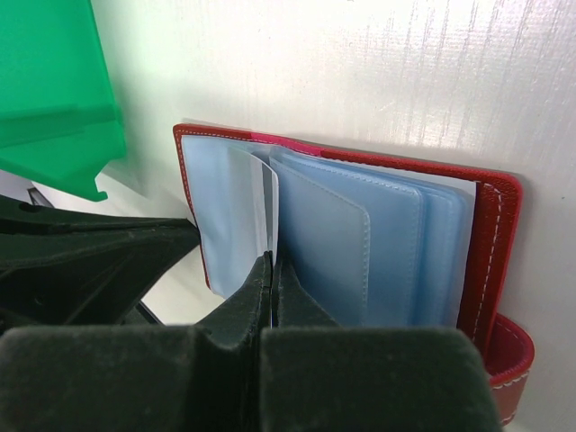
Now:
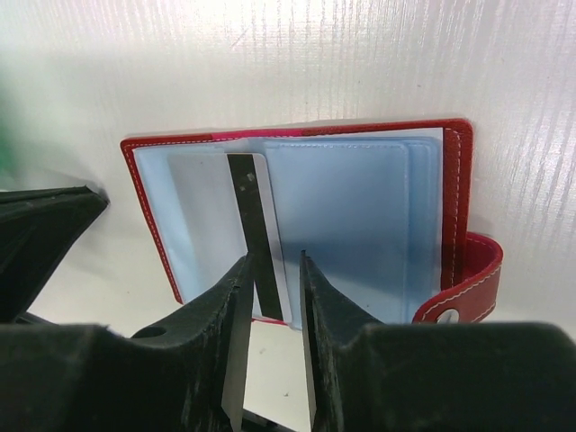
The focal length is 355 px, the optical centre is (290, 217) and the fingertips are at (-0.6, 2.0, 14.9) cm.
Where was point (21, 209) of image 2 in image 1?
[122, 240]
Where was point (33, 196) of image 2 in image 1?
[136, 225]
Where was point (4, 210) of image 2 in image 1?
[108, 239]
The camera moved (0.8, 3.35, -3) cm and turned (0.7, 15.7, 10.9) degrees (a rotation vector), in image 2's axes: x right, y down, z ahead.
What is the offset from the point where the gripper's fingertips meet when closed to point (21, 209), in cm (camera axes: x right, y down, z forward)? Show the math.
In image 1: (122, 240)
Lens distortion: small
Without the rotation = (122, 240) rotated by (-0.7, -15.7, -10.9) degrees = (-8, 297)
Shift in y = 297 - 209 = 88 px
Pixels from centre = 297 - 217 = 80 px
Depth = (focal length * move down - pixels from centre * move ahead) / shift = (355 * 3.35 - 80 * (-3)) / 88 = (1189.25 - (-240)) / 88 = 1429.25 / 88 = 16.2 cm
Right of the camera ≈ -12.5 cm
Down from the camera ≈ -0.4 cm
Offset = (right, down, depth) - fingertips = (-12.5, -0.4, 16.2) - (-0.6, 2.0, 14.9) = (-11.9, -2.4, 1.3) cm
Between the fingers? no
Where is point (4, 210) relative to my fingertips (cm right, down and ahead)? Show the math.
In image 1: (108, 239)
Lens distortion: small
Without the rotation = (108, 239) rotated by (-0.7, -15.7, -10.9) degrees = (-29, 300)
Shift in y = 300 - 210 = 90 px
Pixels from centre = 300 - 217 = 83 px
Depth = (focal length * move down - pixels from centre * move ahead) / shift = (355 * 3.35 - 83 * (-3)) / 90 = (1189.25 - (-249)) / 90 = 1438.25 / 90 = 16.0 cm
Right of the camera ≈ -13.1 cm
Down from the camera ≈ -0.4 cm
Offset = (right, down, depth) - fingertips = (-13.1, -0.4, 16.0) - (-0.6, 2.0, 14.9) = (-12.5, -2.4, 1.1) cm
Between the fingers? no
